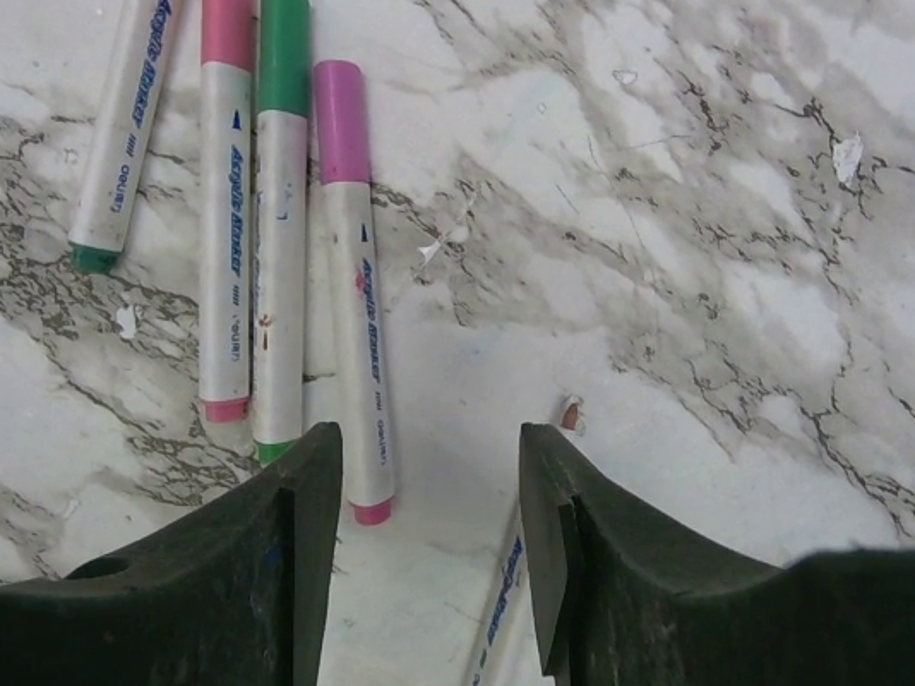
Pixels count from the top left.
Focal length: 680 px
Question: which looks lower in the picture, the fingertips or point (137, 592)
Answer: point (137, 592)

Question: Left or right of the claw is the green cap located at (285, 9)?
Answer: left

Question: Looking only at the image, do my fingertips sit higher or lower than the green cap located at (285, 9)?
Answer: lower

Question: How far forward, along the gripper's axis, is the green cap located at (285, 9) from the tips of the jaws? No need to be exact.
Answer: around 0.09 meters

